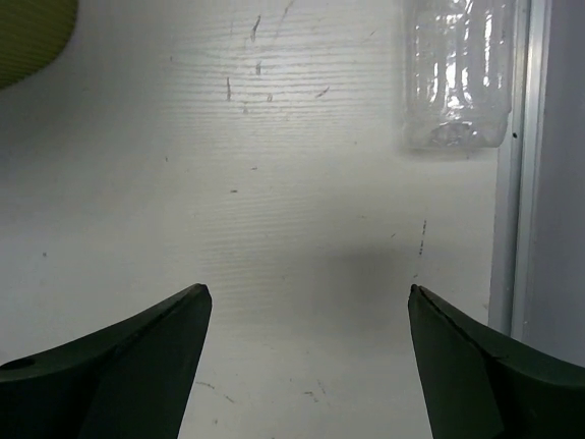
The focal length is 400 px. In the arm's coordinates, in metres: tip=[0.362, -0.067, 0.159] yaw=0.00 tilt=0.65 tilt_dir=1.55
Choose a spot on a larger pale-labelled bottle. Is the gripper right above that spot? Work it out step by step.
Larger pale-labelled bottle: pixel (458, 39)
Spot straight below the gripper: (313, 224)
Gap right in the picture ≈ 0.094 m
Gap up in the picture ≈ 0.125 m
Picture right, in the arm's axes = (cos(yaw), sin(yaw)) = (cos(0.00), sin(0.00)) = (1.000, 0.000)
Picture up, in the arm's axes = (-sin(yaw), cos(yaw)) = (0.000, 1.000)
Move = gap right × picture right + gap up × picture up = 0.094 × (1.000, 0.000) + 0.125 × (0.000, 1.000) = (0.094, 0.125) m
Target = tip + move = (0.362, -0.067) + (0.094, 0.125) = (0.456, 0.058) m
Distance to move = √(0.094² + 0.125²) = 0.156 m
Lined up (within 0.02 m)? 0.156 ≥ 0.02, so no
